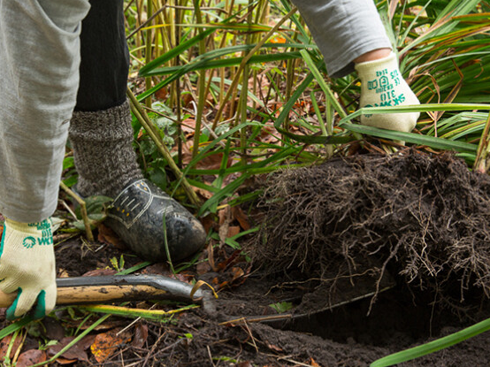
spatial distance the gardening glove located at (26, 267) to the exposed plant root located at (393, 227): 51 cm.
the exposed plant root camera depth: 102 cm.
est. distance the surface at (14, 42) to the surface at (366, 187): 50 cm.
depth at the gardening glove located at (26, 267): 106 cm.
